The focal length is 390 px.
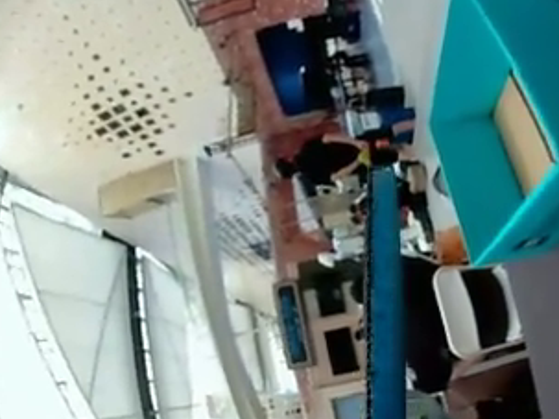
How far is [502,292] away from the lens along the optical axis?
1.61 meters

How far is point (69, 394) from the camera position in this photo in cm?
555.3

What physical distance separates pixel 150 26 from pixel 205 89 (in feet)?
5.37

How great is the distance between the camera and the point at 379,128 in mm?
4579

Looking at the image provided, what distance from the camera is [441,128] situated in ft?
2.24

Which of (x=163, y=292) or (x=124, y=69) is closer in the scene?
(x=124, y=69)

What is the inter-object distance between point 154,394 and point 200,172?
4341 mm

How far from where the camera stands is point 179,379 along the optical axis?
7.38m

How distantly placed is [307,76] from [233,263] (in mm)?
3854

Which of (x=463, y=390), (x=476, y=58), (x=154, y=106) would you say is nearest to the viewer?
(x=476, y=58)

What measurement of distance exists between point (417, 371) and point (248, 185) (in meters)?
5.66

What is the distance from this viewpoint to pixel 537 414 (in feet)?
5.29

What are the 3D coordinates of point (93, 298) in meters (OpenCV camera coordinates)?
(-3.829, 1.500, 7.037)

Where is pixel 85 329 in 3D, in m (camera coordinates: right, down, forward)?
(-3.826, 1.969, 6.526)

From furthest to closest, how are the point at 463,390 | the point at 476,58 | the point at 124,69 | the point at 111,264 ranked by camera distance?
the point at 111,264, the point at 124,69, the point at 463,390, the point at 476,58

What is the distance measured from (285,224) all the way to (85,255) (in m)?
4.20

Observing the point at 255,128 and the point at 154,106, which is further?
the point at 154,106

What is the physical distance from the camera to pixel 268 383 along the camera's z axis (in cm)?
735.2

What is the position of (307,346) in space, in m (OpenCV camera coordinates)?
(0.446, 2.446, 6.716)

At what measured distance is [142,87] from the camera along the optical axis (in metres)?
7.06

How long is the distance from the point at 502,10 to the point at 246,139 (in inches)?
249.98

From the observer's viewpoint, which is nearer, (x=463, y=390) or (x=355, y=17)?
(x=463, y=390)

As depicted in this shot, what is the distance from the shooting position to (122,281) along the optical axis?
7.84 meters
